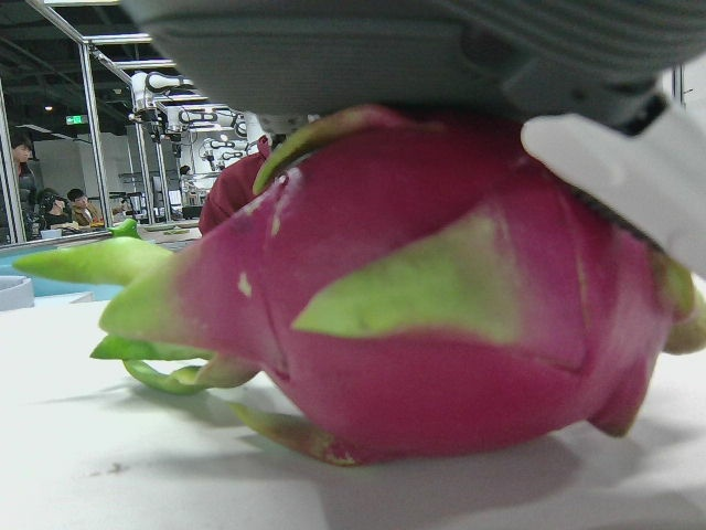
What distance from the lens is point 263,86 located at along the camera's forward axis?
0.092m

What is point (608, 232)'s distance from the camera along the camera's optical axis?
0.107 meters

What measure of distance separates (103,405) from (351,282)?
164 mm

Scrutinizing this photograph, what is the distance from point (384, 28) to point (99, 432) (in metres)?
0.180

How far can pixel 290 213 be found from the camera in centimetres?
10.8

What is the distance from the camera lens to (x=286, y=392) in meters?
0.126

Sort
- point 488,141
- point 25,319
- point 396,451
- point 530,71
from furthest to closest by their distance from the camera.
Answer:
point 25,319 → point 396,451 → point 488,141 → point 530,71

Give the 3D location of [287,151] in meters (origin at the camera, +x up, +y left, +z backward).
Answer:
(0.023, 0.014, -0.108)

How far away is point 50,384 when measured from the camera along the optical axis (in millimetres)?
249

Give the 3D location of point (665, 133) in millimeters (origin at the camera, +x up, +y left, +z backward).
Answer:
(21, -49, -80)

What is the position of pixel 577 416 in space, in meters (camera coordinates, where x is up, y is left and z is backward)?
(-0.037, -0.054, -0.123)

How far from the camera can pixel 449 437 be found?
12.2 centimetres

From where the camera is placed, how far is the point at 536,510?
0.405ft

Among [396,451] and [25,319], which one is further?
[25,319]

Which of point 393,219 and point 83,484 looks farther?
point 83,484

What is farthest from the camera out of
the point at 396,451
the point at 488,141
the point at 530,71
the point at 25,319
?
the point at 25,319

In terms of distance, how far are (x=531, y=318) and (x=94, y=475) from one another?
14.1 centimetres

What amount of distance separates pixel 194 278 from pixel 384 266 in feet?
0.144

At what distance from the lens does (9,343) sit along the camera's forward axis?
1.100 feet

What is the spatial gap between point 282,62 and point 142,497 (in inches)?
4.94

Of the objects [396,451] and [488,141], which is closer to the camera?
[488,141]

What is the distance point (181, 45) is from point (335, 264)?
0.049 m

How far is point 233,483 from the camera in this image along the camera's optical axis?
0.147 metres
